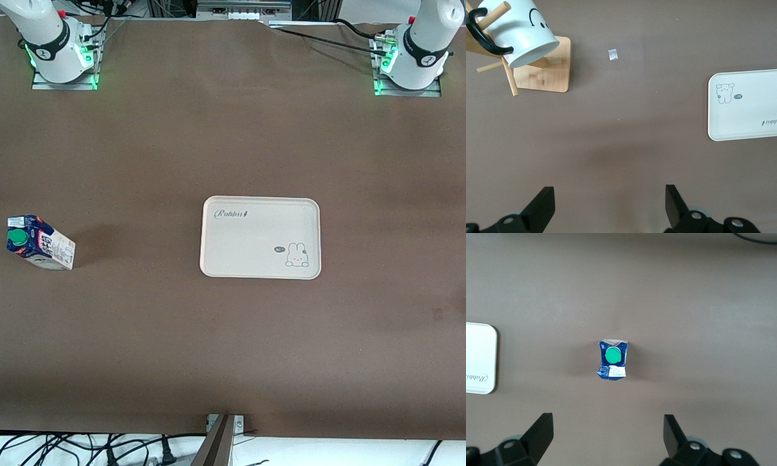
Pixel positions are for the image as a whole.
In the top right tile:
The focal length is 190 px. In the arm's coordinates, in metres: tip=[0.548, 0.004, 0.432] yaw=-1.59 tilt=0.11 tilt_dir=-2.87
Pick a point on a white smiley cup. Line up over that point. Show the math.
White smiley cup: at (524, 34)
Spot straight below the gripper: (615, 112)
Offset right in the picture ≈ -0.131 m
Offset up in the picture ≈ 0.166 m
Picture right, in the arm's axes = (cos(yaw), sin(yaw)) = (cos(-1.59), sin(-1.59)) = (-0.019, -1.000)
Picture up, in the arm's axes = (-sin(yaw), cos(yaw)) = (1.000, -0.019)
Move = offset right × picture right + offset up × picture up = -0.131 × (-0.019, -1.000) + 0.166 × (1.000, -0.019) = (0.168, 0.128) m
Target = tip + move = (0.548, 0.004) + (0.168, 0.128) = (0.716, 0.132) m
Distance to move = √(0.168² + 0.128²) = 0.211 m
Lined up before the move (within 0.02 m)? 0.211 ≥ 0.02, so no
